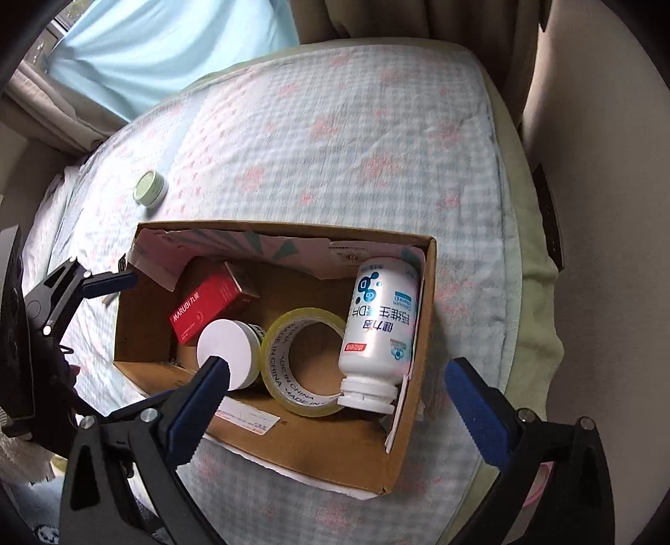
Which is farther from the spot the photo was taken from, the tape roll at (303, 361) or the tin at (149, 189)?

the tin

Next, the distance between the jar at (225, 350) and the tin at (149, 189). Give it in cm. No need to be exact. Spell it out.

thirty-five centimetres

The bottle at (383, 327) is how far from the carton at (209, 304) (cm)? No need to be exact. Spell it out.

eighteen centimetres

